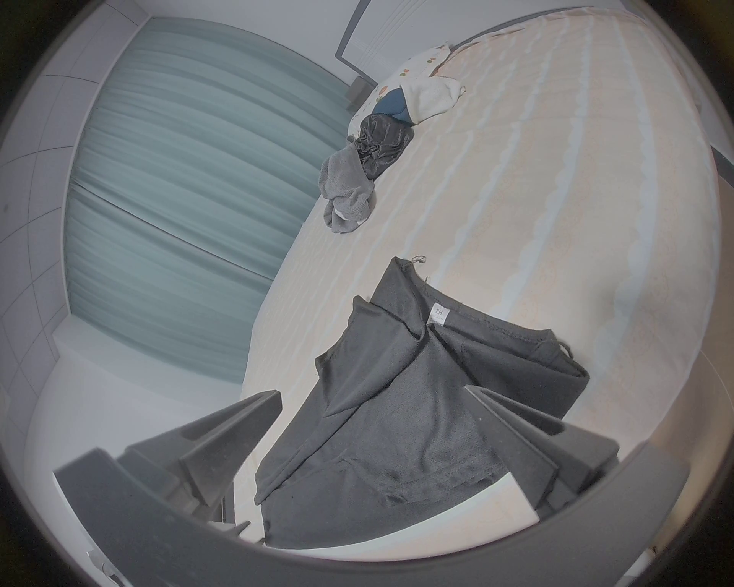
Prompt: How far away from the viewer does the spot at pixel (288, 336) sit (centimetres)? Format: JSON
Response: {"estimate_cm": 53.4}

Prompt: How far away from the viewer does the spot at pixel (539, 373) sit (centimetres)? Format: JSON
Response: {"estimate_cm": 8.9}

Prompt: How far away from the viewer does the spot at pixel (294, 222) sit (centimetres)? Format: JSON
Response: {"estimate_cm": 146.8}

